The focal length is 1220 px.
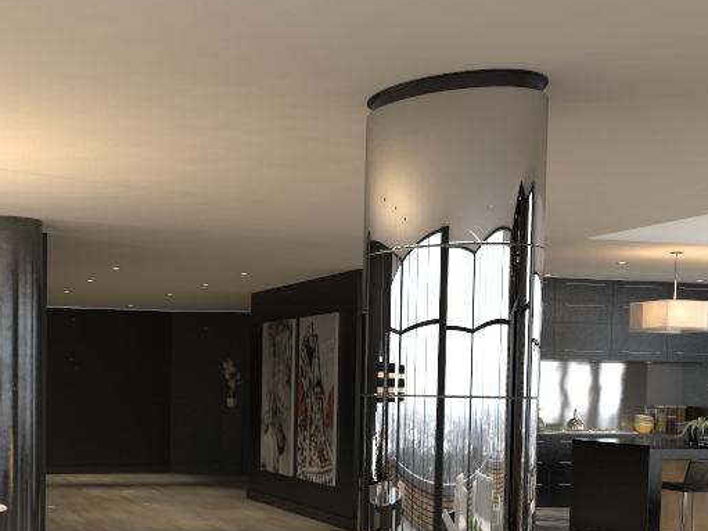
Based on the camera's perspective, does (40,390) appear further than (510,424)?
Yes

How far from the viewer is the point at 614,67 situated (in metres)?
4.92

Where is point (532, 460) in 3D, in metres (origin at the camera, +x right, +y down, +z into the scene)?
(0.71, 0.77, 4.87)

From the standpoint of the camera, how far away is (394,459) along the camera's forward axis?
497 cm

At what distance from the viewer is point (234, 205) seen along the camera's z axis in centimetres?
847

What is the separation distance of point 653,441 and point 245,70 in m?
7.35

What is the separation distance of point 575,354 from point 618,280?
966mm

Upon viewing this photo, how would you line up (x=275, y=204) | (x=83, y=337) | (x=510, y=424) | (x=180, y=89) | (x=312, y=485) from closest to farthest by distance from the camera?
(x=510, y=424) < (x=180, y=89) < (x=275, y=204) < (x=312, y=485) < (x=83, y=337)

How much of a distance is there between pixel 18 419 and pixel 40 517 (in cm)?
123

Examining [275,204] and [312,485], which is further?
[312,485]

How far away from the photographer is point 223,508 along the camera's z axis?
48.2 feet

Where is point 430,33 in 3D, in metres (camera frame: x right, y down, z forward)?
(0.25, -0.78, 4.44)

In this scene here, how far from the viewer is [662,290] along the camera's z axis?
1420 centimetres

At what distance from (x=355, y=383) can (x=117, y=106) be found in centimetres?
761

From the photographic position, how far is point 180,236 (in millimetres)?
10186

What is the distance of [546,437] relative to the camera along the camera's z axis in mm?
13522

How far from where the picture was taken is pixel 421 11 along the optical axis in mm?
4188

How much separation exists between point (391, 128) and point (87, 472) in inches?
617

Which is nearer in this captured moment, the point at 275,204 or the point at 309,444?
the point at 275,204

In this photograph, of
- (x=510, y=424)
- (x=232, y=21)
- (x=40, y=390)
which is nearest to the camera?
(x=232, y=21)

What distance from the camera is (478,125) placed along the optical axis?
4.91 meters

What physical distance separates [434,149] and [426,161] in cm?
6

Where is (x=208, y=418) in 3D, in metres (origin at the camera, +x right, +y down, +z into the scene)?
(-2.43, 2.53, 20.34)
